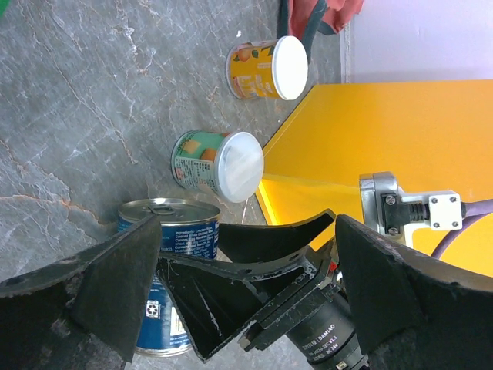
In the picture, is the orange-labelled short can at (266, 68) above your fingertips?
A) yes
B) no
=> A) yes
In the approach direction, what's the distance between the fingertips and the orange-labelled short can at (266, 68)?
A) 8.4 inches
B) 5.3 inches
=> A) 8.4 inches
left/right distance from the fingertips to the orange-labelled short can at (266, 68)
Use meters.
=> right 0.020 meters
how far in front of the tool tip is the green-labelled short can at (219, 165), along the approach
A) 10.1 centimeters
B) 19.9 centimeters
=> A) 10.1 centimeters
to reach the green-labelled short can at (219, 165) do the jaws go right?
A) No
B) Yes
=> A) No
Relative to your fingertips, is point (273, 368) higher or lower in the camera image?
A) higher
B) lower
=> B) lower
